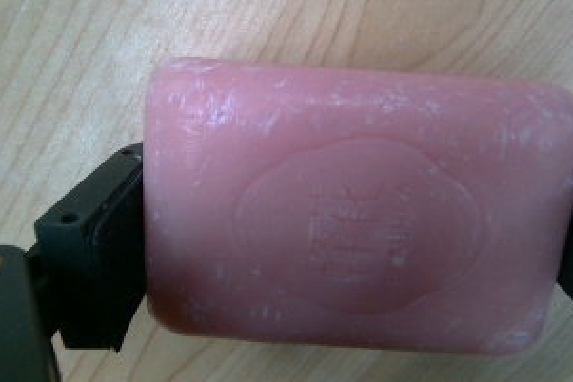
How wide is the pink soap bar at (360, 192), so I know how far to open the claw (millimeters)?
Somewhere near 47 millimeters.
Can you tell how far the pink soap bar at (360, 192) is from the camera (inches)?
2.6 inches.
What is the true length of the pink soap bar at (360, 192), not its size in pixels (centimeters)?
It's about 7.2 centimeters long.
